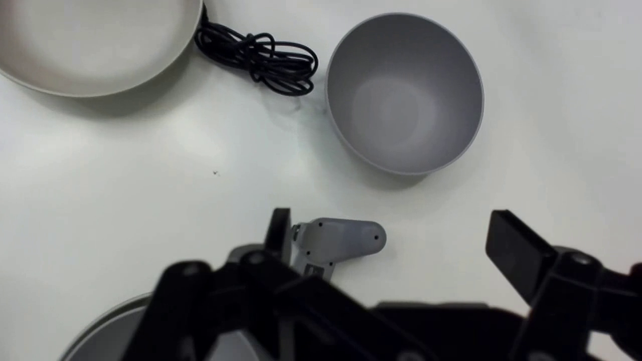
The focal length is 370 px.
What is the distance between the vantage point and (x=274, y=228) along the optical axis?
13.7cm

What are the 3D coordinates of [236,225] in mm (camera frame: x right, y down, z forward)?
(-93, 47, 397)

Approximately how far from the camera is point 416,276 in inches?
16.62

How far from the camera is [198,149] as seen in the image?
400 millimetres

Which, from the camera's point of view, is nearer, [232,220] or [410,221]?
[232,220]

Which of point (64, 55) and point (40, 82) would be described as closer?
point (40, 82)

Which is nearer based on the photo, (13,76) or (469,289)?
(13,76)

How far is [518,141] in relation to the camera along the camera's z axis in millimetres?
462

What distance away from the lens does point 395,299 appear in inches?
16.36

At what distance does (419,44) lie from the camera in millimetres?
414

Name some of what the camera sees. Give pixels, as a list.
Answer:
- cable (253, 55)

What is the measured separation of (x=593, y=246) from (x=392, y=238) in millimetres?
263

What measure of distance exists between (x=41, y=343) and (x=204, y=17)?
1.198ft

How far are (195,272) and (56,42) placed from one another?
404 mm

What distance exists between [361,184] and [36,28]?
379 millimetres

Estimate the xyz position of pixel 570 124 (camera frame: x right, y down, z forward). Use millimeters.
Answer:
(320, -74, 476)

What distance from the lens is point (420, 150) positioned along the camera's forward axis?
0.43 meters

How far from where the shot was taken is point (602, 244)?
46.5 cm
